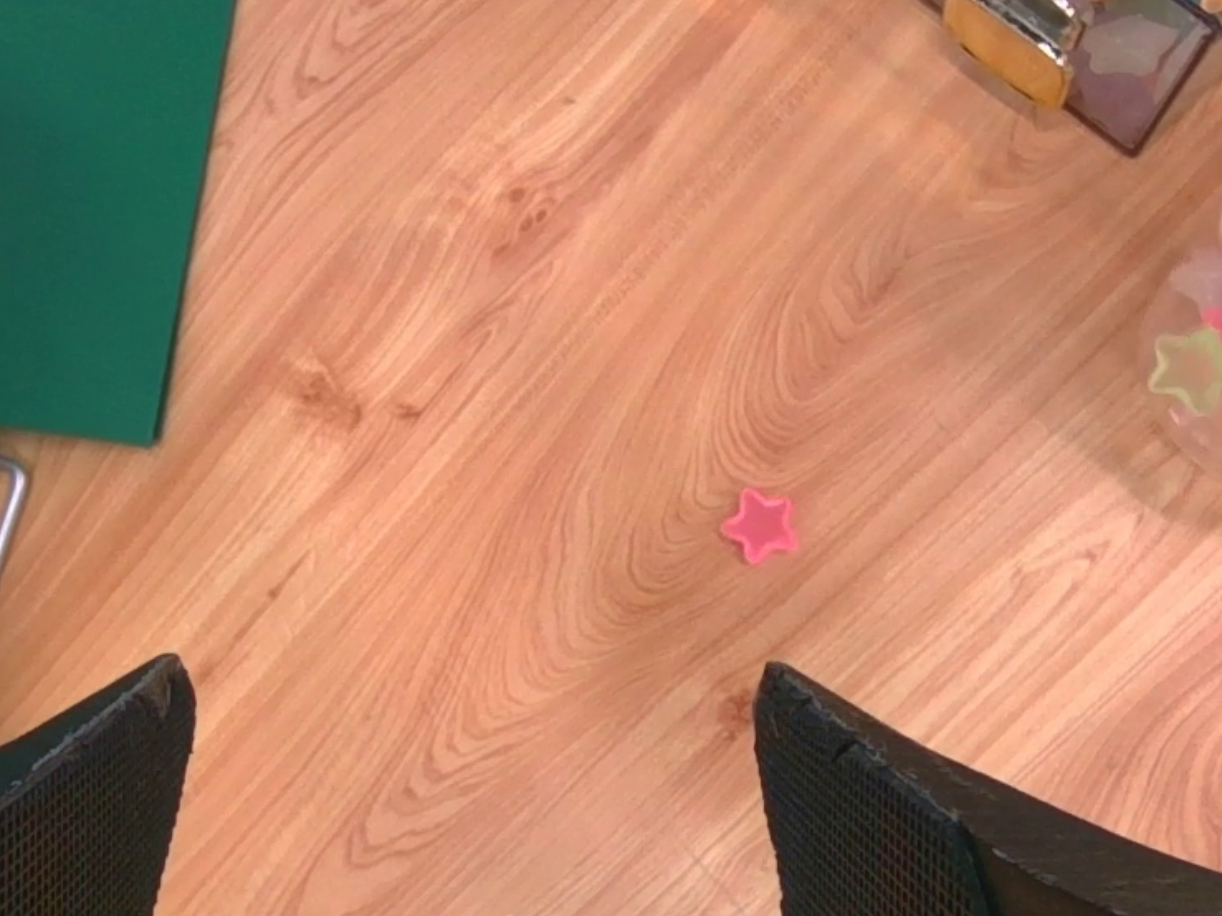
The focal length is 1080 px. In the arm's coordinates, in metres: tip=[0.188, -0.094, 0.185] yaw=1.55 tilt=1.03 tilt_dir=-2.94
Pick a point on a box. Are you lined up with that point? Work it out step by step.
Box: at (1095, 20)
Spot straight below the gripper: (685, 683)
Offset right in the image ≈ 0.108 m
Offset up in the image ≈ 0.157 m
Image right, in the arm's axes = (cos(yaw), sin(yaw)) = (cos(1.55), sin(1.55)) = (0.021, 1.000)
Image up, in the arm's axes = (-sin(yaw), cos(yaw)) = (-1.000, 0.021)
Move = offset right * image right + offset up * image up = 0.108 * (0.021, 1.000) + 0.157 * (-1.000, 0.021) = (-0.155, 0.111) m
Target = tip + move = (0.188, -0.094) + (-0.155, 0.111) = (0.033, 0.017) m
Length of the move = sqrt((-0.155)^2 + 0.111^2) = 0.191 m
Lined up (within 0.02 m)? 0.191 >= 0.02, so no
